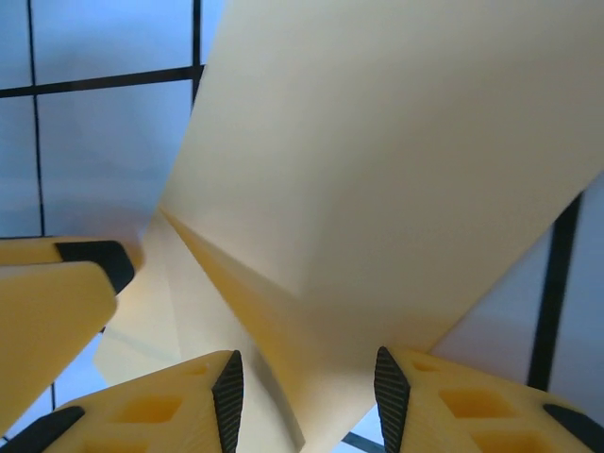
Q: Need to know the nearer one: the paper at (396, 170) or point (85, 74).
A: The paper at (396, 170)
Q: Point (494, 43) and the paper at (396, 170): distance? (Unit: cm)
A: Approx. 3.1cm
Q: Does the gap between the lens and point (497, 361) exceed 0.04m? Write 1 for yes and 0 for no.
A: 1
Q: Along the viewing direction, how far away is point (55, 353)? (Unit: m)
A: Approx. 0.083m
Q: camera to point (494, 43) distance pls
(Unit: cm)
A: Approx. 7.4cm
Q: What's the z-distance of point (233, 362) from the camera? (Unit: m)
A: Approx. 0.084m
